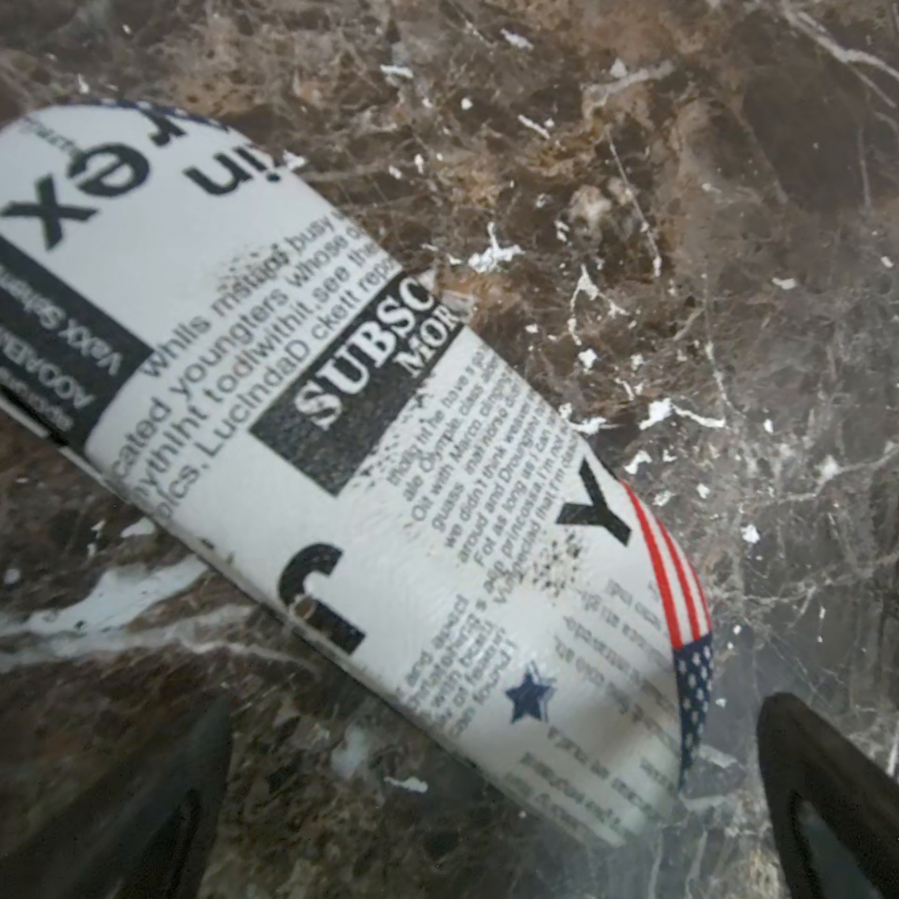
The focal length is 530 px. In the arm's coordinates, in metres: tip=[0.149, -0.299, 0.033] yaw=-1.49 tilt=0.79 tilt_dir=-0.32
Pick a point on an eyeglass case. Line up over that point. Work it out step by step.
Eyeglass case: pixel (312, 445)
Spot straight below the gripper: (489, 724)
Offset right in the picture ≈ -0.034 m
Offset up in the picture ≈ 0.043 m
Picture right, in the arm's axes = (cos(yaw), sin(yaw)) = (cos(-1.49), sin(-1.49)) = (0.081, -0.997)
Picture up, in the arm's axes = (-sin(yaw), cos(yaw)) = (0.997, 0.081)
Move = offset right × picture right + offset up × picture up = -0.034 × (0.081, -0.997) + 0.043 × (0.997, 0.081) = (0.040, 0.037) m
New position = tip + move = (0.149, -0.299) + (0.040, 0.037) = (0.189, -0.262) m
Distance to move = √(0.040² + 0.037²) = 0.054 m
Already lined up (within 0.02 m)? 0.054 ≥ 0.02, so no
